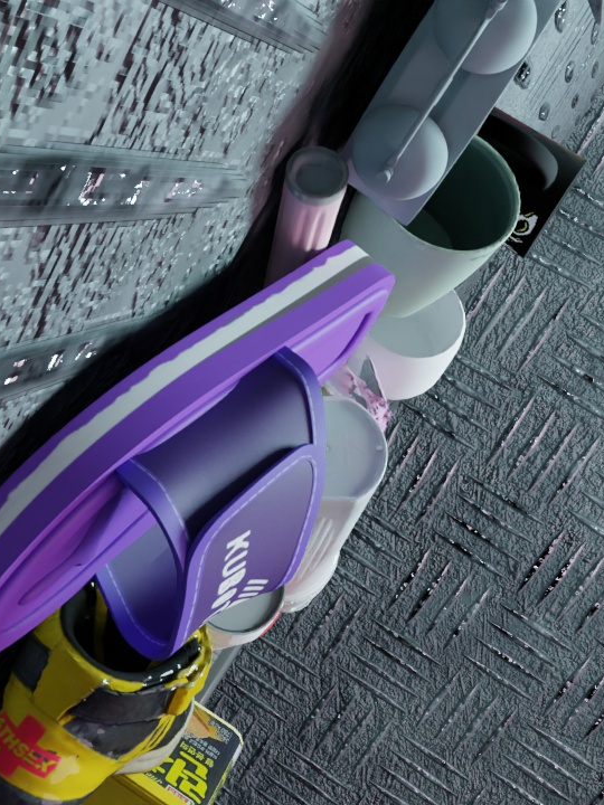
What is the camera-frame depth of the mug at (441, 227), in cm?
59.7
